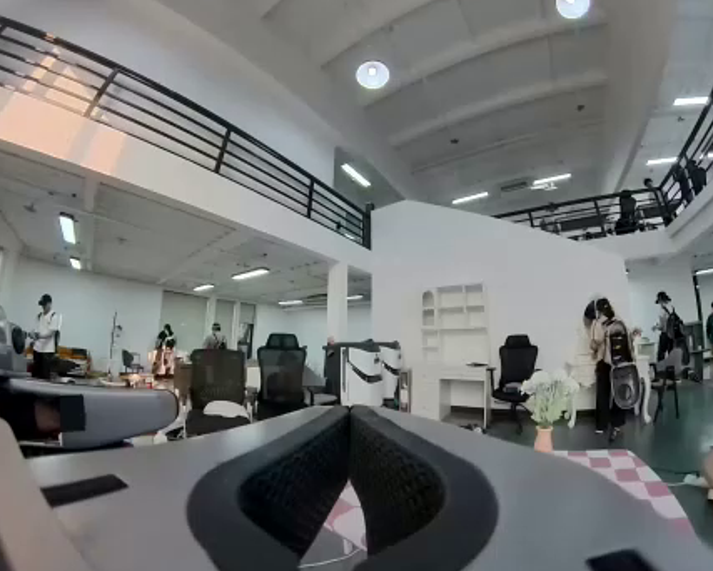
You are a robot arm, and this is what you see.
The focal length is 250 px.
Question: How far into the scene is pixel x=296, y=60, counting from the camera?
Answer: Approximately 383.4 cm.

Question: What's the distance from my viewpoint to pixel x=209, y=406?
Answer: Estimated at 192.3 cm.

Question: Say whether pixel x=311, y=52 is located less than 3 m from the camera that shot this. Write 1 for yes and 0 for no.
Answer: 0

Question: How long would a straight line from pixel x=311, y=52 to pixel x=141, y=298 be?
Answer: Approximately 726.0 cm.

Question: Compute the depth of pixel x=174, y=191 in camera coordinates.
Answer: About 229.2 cm from the camera.

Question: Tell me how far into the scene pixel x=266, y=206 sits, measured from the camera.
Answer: About 321.0 cm.

